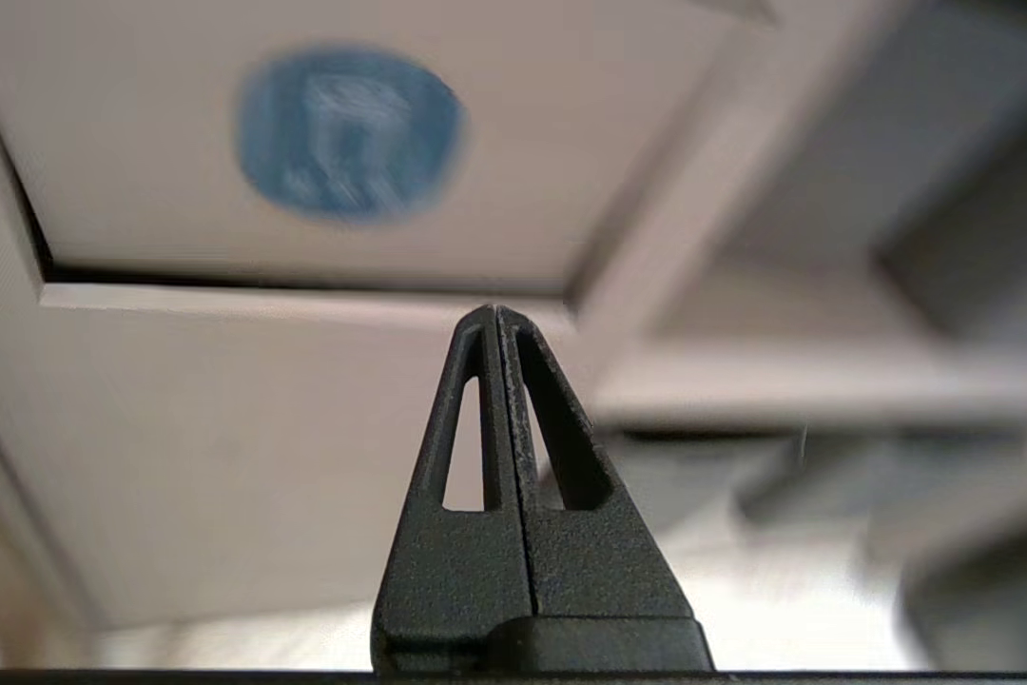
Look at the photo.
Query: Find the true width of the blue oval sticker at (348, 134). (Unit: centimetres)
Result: 9.7 centimetres.
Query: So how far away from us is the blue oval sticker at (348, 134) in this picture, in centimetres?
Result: 27.3 centimetres.
